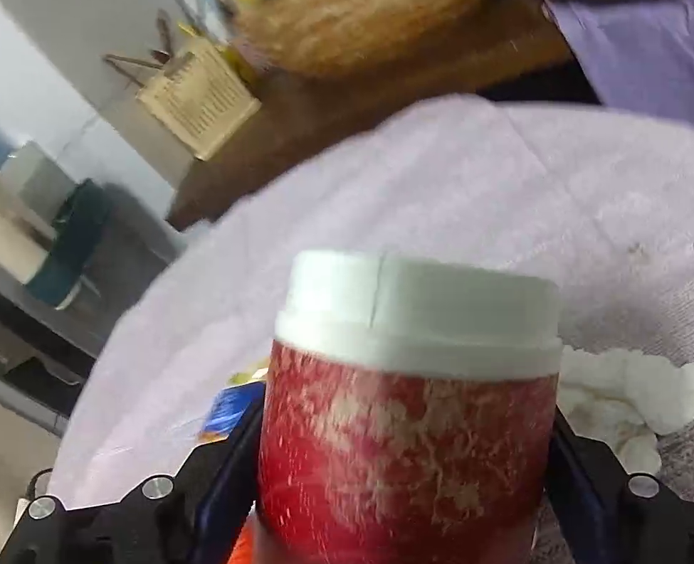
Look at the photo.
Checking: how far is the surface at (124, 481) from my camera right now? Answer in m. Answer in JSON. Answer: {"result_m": 0.310}
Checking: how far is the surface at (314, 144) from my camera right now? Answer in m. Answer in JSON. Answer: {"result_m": 0.487}
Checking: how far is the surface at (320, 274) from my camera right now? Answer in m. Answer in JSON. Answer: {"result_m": 0.086}
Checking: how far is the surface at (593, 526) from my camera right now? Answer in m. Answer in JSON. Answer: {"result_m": 0.065}
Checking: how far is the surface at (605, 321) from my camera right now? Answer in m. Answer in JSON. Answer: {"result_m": 0.183}
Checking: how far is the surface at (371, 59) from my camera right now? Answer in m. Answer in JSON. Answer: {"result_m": 0.460}
